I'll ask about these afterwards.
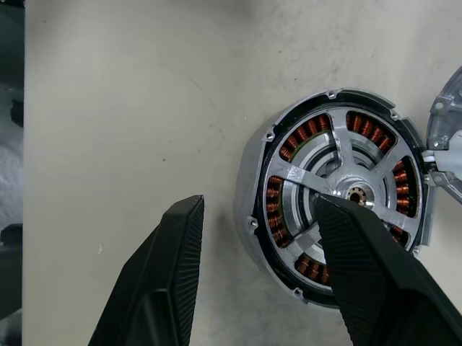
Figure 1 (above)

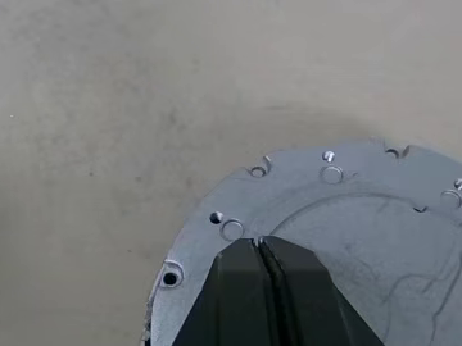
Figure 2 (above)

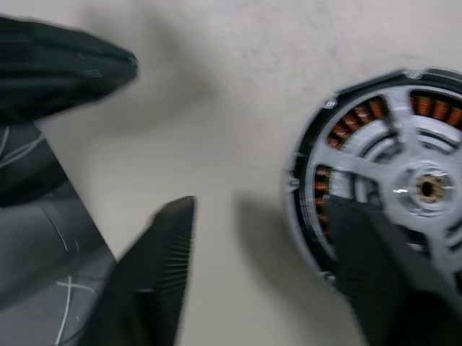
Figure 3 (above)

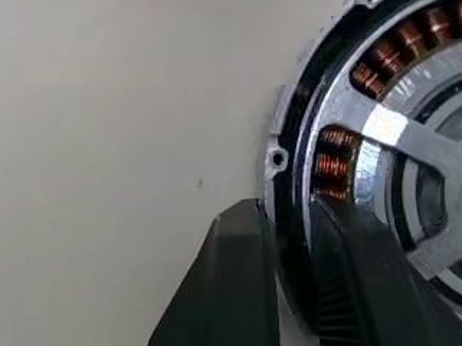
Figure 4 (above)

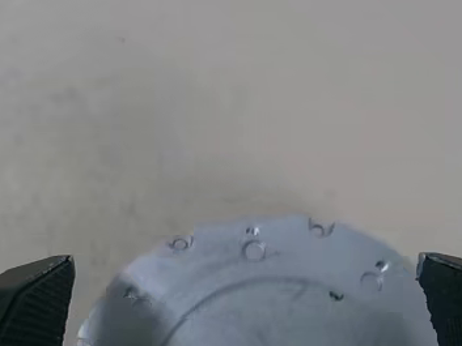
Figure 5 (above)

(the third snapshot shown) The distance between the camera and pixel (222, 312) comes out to 12.3 cm.
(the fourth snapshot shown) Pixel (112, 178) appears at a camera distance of 12.3 cm.
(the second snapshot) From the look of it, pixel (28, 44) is 18.9 cm from the camera.
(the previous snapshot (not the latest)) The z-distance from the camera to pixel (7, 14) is 12.1 cm.
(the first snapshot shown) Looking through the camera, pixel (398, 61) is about 17.0 cm away.
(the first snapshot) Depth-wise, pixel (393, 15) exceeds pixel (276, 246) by 5.3 cm.
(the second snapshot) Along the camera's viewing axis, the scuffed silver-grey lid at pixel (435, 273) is 10.0 cm out.
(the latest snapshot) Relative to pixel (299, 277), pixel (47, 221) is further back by 6.3 cm.
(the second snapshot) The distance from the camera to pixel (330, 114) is 17.8 cm.
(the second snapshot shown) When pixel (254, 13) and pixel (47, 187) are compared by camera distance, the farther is pixel (254, 13).
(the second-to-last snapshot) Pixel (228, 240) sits 7.9 cm from the camera.
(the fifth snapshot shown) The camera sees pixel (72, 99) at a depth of 21.9 cm.
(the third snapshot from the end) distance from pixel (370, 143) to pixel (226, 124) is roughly 6.5 cm
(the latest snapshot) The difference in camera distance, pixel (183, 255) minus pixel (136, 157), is -8.2 cm.
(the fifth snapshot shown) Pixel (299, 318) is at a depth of 11.1 cm.
